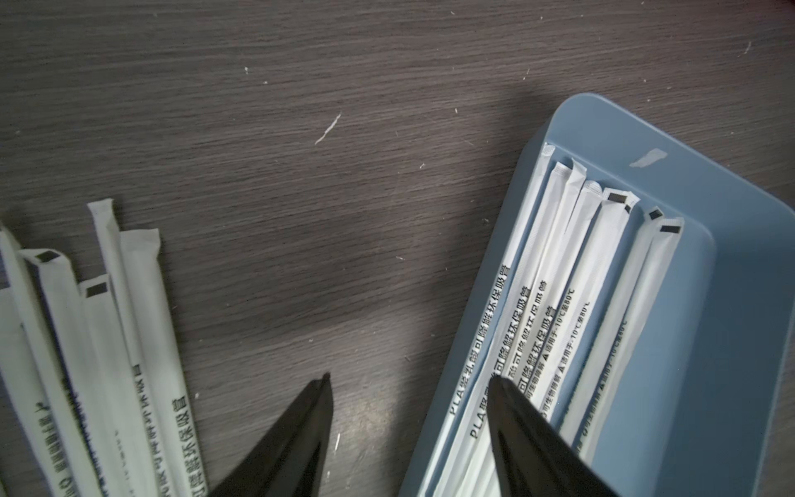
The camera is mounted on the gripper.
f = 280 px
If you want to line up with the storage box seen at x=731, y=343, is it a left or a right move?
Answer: right
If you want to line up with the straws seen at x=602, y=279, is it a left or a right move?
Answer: right
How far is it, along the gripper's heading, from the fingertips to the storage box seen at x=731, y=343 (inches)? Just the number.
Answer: 2.8
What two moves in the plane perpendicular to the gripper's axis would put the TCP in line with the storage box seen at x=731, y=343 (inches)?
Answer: right 8.5 / down 2.0
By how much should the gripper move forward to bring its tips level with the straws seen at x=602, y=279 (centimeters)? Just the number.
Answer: 9.2
